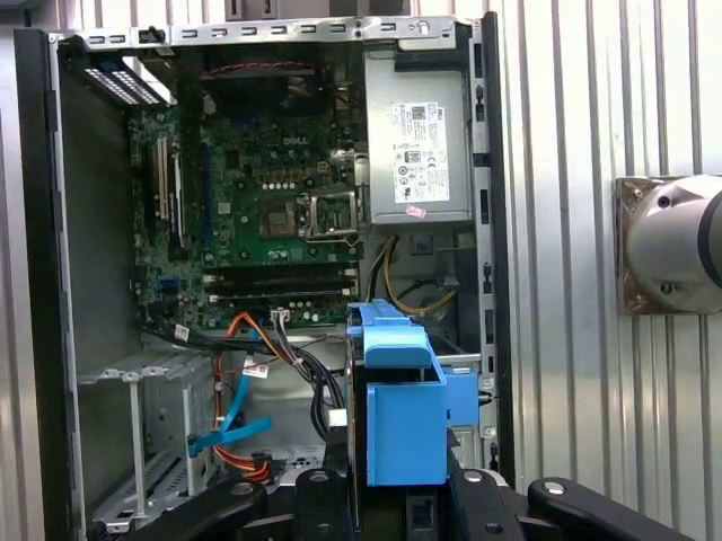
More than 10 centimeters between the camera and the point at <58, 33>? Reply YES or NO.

YES

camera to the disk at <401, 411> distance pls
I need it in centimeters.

~10.9 centimeters

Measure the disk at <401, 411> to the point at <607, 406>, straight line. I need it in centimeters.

~51.4 centimeters

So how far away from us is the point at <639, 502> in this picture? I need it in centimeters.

~52.6 centimeters

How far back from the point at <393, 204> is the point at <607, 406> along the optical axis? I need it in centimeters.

~17.1 centimeters

